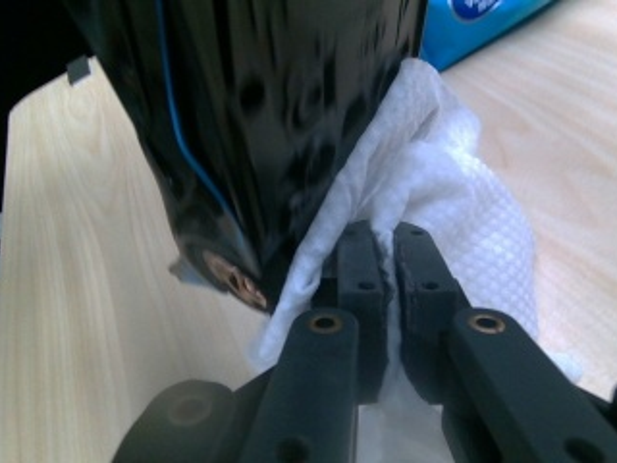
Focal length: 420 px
How much distance separates the camera from pixel [160, 423]?
(1) 0.8 inches
(2) 1.5 inches
(3) 2.2 inches
(4) 1.1 inches
Answer: 3
From the camera's point of view, is pixel [191, 288] or pixel [579, 396] farther away?
(1) pixel [191, 288]
(2) pixel [579, 396]
Answer: 1
From the camera's point of view, is pixel [162, 151] or pixel [482, 197] farther away?
(1) pixel [162, 151]
(2) pixel [482, 197]
Answer: 2
What distance is pixel [97, 74] from the camera at?
(1) 68.7 inches
(2) 15.0 inches
(3) 32.1 inches
Answer: 2
